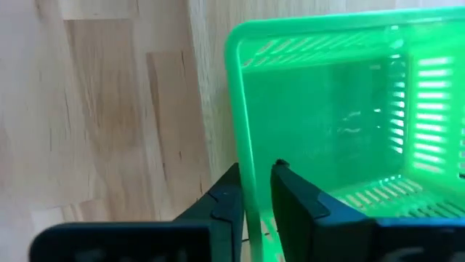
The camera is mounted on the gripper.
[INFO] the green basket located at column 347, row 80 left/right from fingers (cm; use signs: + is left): -8.0
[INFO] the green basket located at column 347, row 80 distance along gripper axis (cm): 9.9
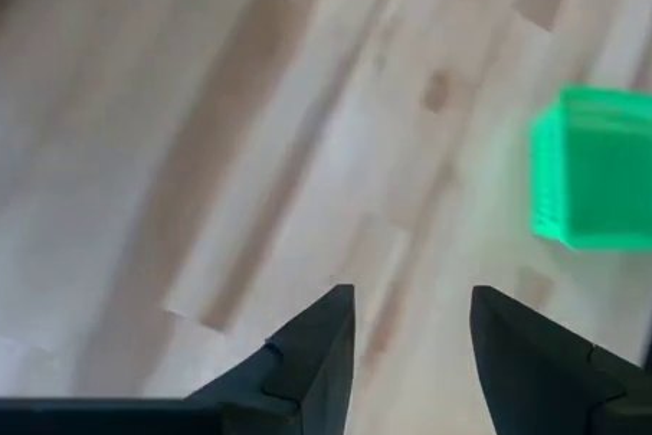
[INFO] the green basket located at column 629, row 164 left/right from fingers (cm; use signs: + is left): -20.5
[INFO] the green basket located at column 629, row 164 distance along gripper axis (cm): 29.9
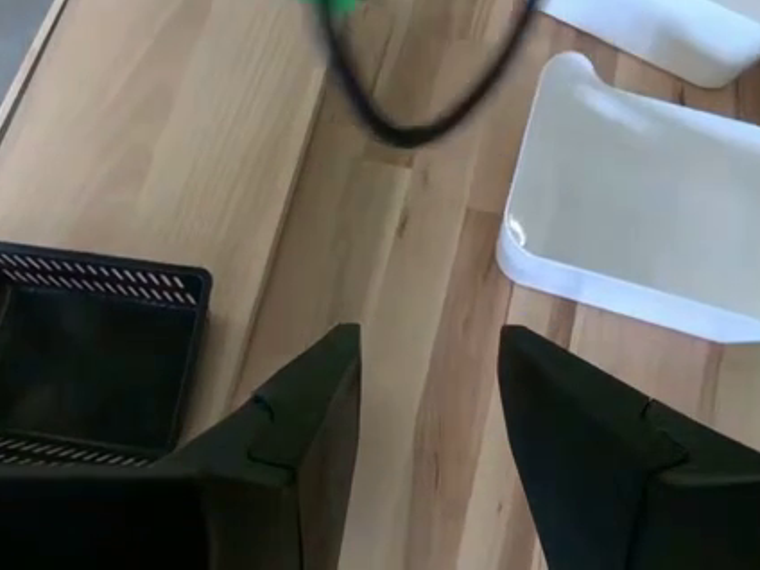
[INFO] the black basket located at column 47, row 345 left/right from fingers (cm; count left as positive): 22.2
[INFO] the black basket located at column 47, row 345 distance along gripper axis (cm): 21.9
